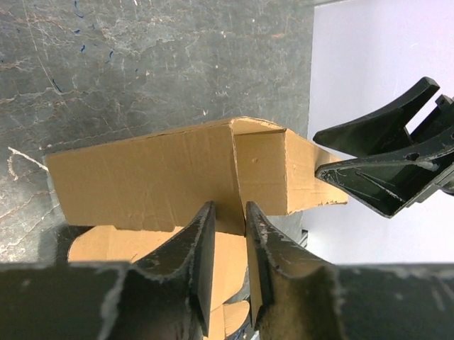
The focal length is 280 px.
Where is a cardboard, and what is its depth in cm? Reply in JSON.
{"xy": [150, 182], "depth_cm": 16.3}
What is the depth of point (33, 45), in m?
0.209
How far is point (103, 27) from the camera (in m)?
0.254
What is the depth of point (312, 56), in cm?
83.3
